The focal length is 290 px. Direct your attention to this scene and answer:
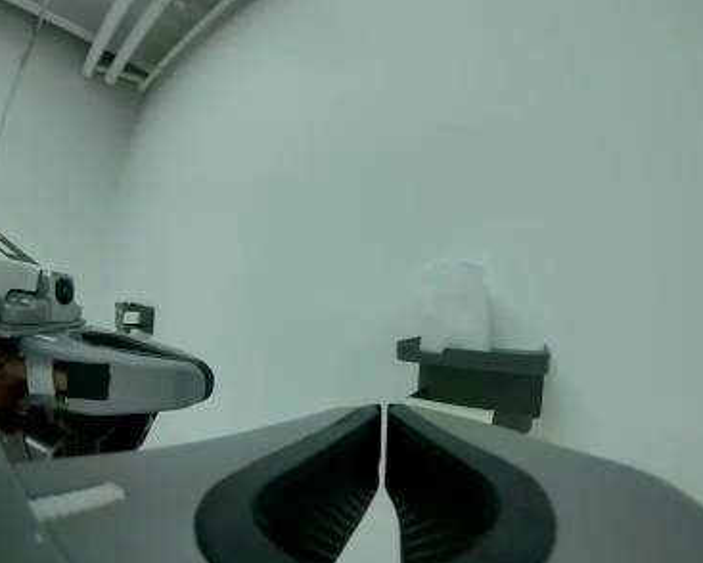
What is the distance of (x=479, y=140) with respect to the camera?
0.359 metres

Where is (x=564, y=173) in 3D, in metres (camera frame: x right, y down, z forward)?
(0.262, -0.134, 0.287)

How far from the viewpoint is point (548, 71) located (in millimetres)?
299

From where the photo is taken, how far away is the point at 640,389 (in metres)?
0.212

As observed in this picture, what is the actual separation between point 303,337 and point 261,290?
15.2 cm

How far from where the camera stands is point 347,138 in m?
0.504

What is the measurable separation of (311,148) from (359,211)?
0.671 ft

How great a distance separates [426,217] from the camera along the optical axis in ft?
1.299

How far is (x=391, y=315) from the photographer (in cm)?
40.8

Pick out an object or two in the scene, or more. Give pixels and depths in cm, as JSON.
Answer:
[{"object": "holder", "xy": [477, 364], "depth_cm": 26.6}]

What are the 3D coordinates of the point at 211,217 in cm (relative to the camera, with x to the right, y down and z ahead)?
(-38.7, -17.2, 75.8)

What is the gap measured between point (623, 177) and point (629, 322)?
173 mm

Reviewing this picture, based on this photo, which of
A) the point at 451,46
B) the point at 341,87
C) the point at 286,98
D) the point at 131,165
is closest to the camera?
the point at 451,46

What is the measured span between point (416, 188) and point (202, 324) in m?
0.625

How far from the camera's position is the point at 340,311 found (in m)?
0.463

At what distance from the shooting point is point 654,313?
212 millimetres

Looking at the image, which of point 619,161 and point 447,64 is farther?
point 447,64

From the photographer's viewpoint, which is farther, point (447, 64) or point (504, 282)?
point (447, 64)
